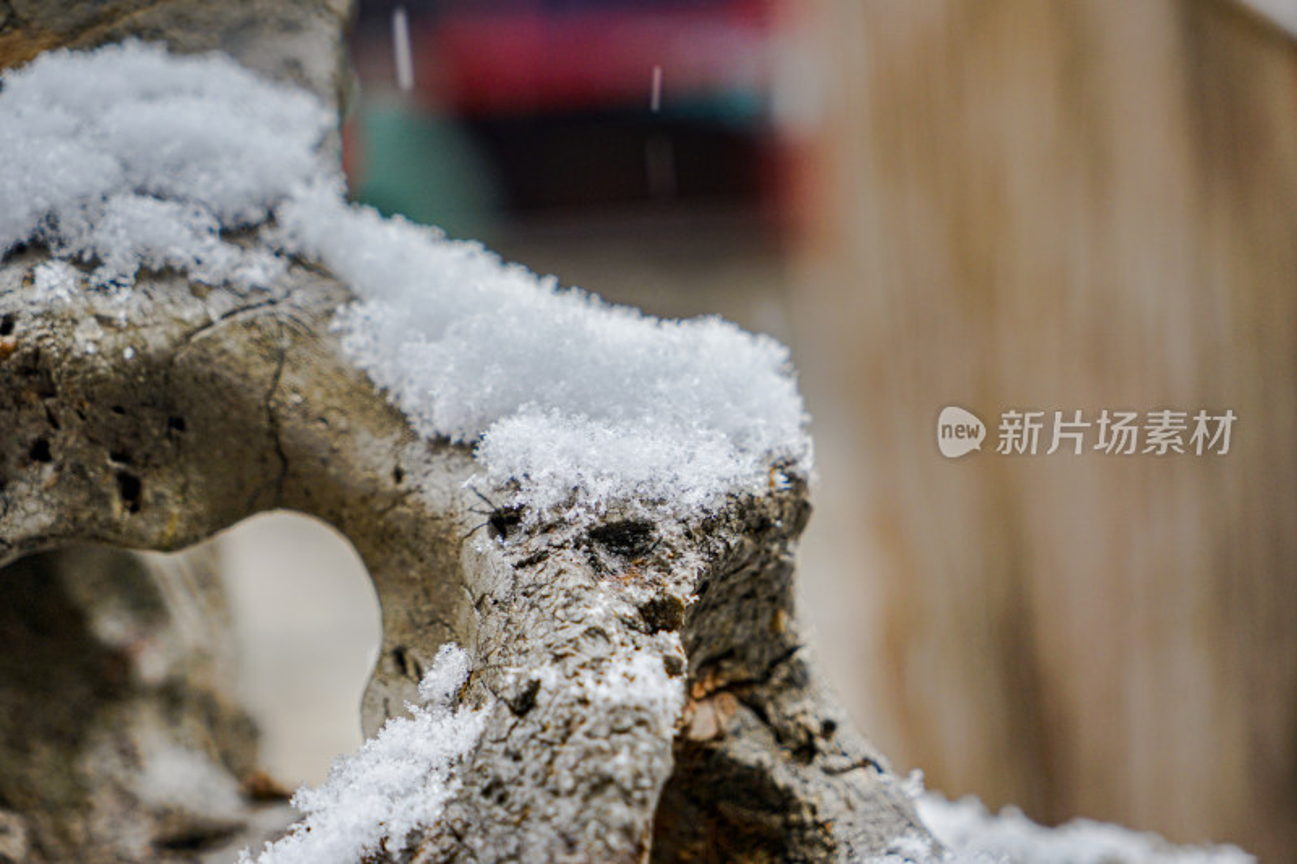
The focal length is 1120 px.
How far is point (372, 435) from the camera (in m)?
0.196
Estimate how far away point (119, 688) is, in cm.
23.5
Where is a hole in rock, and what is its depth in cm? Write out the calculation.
Location: (300, 639)
Edges: (284, 513), (316, 782)
Span in the image = sqrt((316 - 284)^2 + (782 - 513)^2) = 271 px
Actual span: about 9.0 cm
Distance = focal length * actual span / span in the image = 1120 * 9.0 / 271 = 37.2 cm
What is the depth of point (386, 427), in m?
0.196
